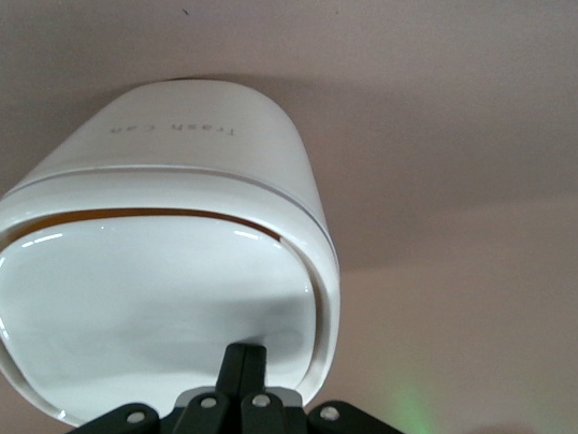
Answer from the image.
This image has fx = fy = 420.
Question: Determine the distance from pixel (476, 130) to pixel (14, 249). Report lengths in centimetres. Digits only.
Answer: 24.7

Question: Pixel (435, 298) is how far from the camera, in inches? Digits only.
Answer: 13.2

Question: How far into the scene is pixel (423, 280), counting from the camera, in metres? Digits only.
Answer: 0.325

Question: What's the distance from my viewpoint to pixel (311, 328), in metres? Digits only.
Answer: 0.147

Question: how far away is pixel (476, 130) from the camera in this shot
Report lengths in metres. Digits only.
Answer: 0.255

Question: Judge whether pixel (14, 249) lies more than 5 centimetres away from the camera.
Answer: Yes

